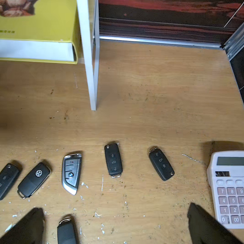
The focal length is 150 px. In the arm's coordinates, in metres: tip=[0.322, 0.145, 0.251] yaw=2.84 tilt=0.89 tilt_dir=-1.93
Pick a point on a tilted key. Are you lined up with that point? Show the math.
Tilted key: pixel (160, 163)
Where the gripper would land if lowered straight down: (104, 204)
Offset right in the image ≈ 0.123 m
Offset up in the image ≈ 0.079 m
Image right, in the arm's axes = (cos(yaw), sin(yaw)) = (cos(2.84), sin(2.84)) = (-0.955, 0.297)
Image up, in the arm's axes = (-sin(yaw), cos(yaw)) = (-0.297, -0.955)
Move = offset right × image right + offset up × image up = 0.123 × (-0.955, 0.297) + 0.079 × (-0.297, -0.955) = (-0.141, -0.039) m
Goal = tip + move = (0.322, 0.145) + (-0.141, -0.039) = (0.181, 0.106) m
Length of the move = √((-0.141)² + (-0.039)²) = 0.146 m
Lined up (within 0.02 m)? 0.146 ≥ 0.02, so no
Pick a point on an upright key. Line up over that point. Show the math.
Upright key: pixel (113, 160)
Where the gripper would land if lowered straight down: (104, 204)
Offset right in the image ≈ 0.017 m
Offset up in the image ≈ 0.082 m
Image right, in the arm's axes = (cos(yaw), sin(yaw)) = (cos(2.84), sin(2.84)) = (-0.955, 0.297)
Image up, in the arm's axes = (-sin(yaw), cos(yaw)) = (-0.297, -0.955)
Move = offset right × image right + offset up × image up = 0.017 × (-0.955, 0.297) + 0.082 × (-0.297, -0.955) = (-0.041, -0.073) m
Goal = tip + move = (0.322, 0.145) + (-0.041, -0.073) = (0.281, 0.072) m
Length of the move = √((-0.041)² + (-0.073)²) = 0.084 m
Lined up to begin with (within 0.02 m)? 0.084 ≥ 0.02, so no
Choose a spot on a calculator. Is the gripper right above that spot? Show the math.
Calculator: pixel (238, 188)
Where the gripper would land if lowered straight down: (104, 204)
Offset right in the image ≈ 0.282 m
Offset up in the image ≈ 0.032 m
Image right, in the arm's axes = (cos(yaw), sin(yaw)) = (cos(2.84), sin(2.84)) = (-0.955, 0.297)
Image up, in the arm's axes = (-sin(yaw), cos(yaw)) = (-0.297, -0.955)
Move = offset right × image right + offset up × image up = 0.282 × (-0.955, 0.297) + 0.032 × (-0.297, -0.955) = (-0.279, 0.053) m
Goal = tip + move = (0.322, 0.145) + (-0.279, 0.053) = (0.043, 0.198) m
Length of the move = √((-0.279)² + 0.053²) = 0.284 m
Lined up (within 0.02 m)? 0.284 ≥ 0.02, so no
